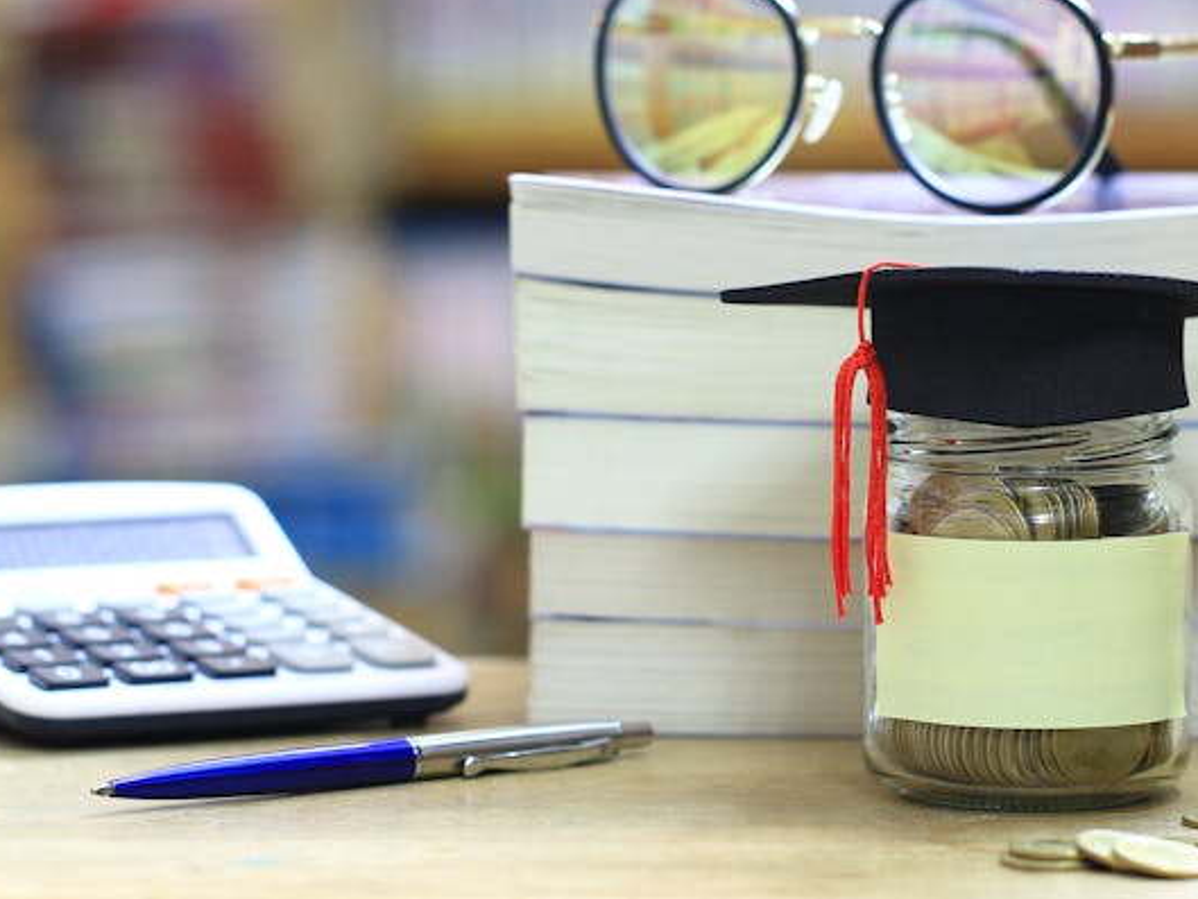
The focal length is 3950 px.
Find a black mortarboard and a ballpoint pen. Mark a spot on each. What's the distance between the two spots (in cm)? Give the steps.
Black mortarboard: at (1029, 336), depth ≈ 88.3 cm
Ballpoint pen: at (383, 761), depth ≈ 91.4 cm
Gap in the image plane ≈ 17.7 cm
Depth gap = 91.4 - 88.3 = 3.1 cm
Distance = sqrt(gap in the image plane^2 + depth gap^2) = sqrt(17.7^2 + 3.1^2) = 18.0 cm
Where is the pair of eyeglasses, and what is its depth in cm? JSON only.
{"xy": [929, 78], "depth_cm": 99.0}
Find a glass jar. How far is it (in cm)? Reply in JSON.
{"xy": [1029, 617], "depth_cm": 88.1}
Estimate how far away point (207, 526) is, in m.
1.09
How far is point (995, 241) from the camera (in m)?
0.97
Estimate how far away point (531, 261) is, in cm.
98.6
